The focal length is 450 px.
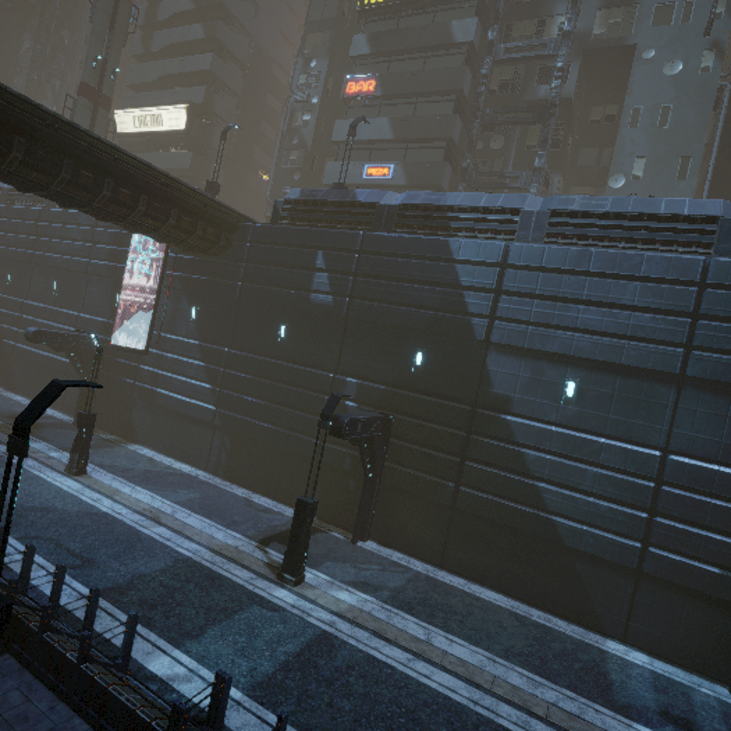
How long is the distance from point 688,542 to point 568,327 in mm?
7180

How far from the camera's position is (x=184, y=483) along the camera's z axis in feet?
64.2

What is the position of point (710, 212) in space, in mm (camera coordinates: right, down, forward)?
(10705, -4741, 13140)

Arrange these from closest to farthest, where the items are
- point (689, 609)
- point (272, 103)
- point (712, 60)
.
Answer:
1. point (689, 609)
2. point (712, 60)
3. point (272, 103)

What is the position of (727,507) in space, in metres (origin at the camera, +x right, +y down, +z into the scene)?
(10.23, 4.01, 11.89)

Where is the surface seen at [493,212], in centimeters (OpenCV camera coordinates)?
(480, -569, 1632)

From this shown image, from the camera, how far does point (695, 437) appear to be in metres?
12.5

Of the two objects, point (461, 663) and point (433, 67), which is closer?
point (461, 663)

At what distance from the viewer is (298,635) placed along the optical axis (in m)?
10.8

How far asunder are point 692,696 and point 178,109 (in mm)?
50516

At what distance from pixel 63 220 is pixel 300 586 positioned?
2743 cm

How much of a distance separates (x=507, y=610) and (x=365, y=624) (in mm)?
5008

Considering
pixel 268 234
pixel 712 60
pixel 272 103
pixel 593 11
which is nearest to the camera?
pixel 268 234

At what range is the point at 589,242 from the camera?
14.7 metres

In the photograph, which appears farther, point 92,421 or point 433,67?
point 433,67

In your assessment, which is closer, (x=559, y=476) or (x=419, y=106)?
(x=559, y=476)

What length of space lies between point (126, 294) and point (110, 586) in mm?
17214

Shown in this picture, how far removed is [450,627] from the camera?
12.3m

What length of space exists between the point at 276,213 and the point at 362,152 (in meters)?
12.7

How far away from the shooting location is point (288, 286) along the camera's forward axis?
19982 mm

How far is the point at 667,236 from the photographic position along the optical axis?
13508 millimetres

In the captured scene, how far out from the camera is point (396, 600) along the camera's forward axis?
43.2 feet

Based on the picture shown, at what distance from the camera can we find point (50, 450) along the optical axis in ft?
67.6
